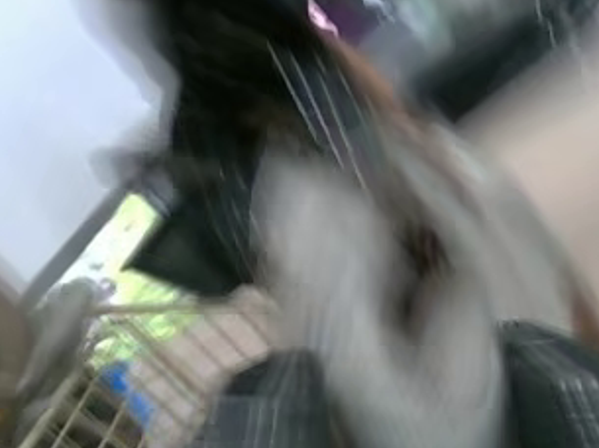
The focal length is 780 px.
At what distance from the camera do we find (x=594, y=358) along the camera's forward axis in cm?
7.8

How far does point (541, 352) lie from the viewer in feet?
0.264

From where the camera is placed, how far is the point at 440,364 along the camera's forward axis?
0.087m

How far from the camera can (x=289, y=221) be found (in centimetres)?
11.4

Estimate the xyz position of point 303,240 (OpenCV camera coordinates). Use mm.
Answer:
(1, 3, 109)

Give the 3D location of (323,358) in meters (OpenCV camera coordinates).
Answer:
(0.003, 0.016, 0.089)

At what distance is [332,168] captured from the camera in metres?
0.127

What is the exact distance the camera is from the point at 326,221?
0.369 feet

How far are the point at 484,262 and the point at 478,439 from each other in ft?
0.092

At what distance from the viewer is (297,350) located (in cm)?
9.0

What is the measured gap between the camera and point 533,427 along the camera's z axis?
76 mm

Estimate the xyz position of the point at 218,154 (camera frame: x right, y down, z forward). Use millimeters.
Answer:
(-16, -14, 163)

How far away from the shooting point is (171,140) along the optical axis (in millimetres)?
171

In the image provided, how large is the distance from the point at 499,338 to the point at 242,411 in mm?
32

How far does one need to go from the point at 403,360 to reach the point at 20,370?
7.85 inches
